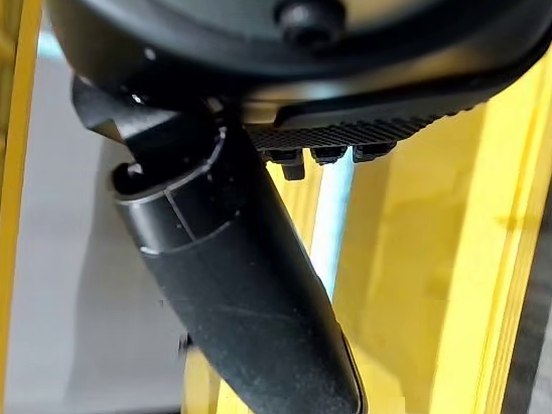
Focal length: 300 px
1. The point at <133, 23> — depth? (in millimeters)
45
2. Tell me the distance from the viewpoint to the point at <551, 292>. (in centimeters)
50.9
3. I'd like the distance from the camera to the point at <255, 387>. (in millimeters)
70
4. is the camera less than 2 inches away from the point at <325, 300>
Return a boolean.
False
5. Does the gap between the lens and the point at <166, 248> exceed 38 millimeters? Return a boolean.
True
